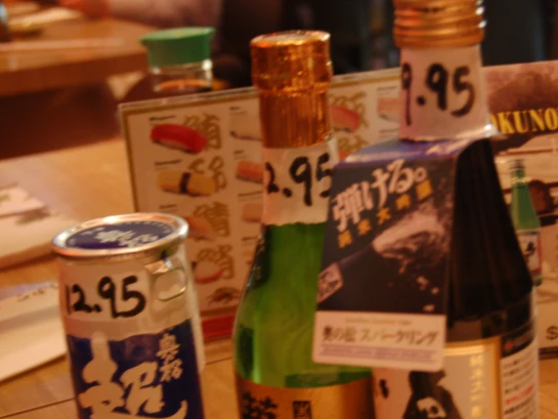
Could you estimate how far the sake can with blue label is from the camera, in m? 0.595
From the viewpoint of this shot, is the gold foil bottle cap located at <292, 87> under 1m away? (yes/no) yes
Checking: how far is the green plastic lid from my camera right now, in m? 0.818
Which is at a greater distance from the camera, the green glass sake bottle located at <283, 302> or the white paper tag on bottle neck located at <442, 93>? green glass sake bottle
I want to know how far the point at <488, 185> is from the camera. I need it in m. 0.555
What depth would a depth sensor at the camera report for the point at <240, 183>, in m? 0.798
